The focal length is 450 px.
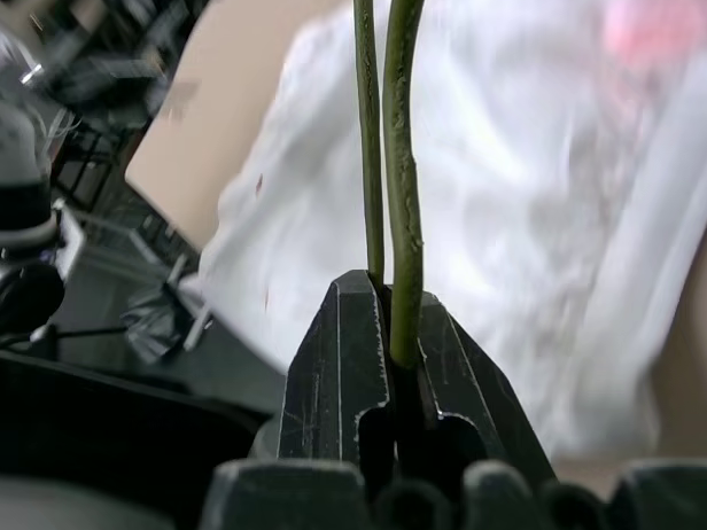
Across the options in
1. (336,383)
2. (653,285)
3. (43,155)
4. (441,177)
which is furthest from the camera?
(43,155)

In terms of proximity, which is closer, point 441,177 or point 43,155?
point 441,177

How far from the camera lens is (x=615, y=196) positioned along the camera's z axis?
0.175 m

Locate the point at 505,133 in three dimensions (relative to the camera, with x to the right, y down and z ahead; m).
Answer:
(0.073, -0.063, 0.219)

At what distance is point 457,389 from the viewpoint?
0.201 feet

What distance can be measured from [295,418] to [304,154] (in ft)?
0.965

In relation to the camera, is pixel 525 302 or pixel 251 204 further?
pixel 251 204

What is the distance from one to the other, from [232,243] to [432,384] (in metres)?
0.317

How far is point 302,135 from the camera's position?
1.120 ft

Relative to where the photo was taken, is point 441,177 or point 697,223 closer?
point 697,223

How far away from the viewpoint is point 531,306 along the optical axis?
180mm

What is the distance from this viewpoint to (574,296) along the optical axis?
0.566 feet

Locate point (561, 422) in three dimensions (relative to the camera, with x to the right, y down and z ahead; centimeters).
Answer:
(7.2, 5.4, 15.7)

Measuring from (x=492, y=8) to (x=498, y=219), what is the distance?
126 mm

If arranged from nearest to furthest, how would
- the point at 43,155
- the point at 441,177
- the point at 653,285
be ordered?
the point at 653,285 → the point at 441,177 → the point at 43,155

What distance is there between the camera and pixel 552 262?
182 mm

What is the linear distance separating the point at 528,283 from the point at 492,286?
0.049 ft

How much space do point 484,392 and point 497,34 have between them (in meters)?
0.232

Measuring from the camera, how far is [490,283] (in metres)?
0.196

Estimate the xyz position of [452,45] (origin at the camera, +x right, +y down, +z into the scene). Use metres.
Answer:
(0.057, -0.126, 0.260)

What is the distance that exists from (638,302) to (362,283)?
0.125 meters

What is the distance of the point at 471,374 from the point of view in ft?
0.209

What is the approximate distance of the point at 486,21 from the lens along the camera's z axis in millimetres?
247
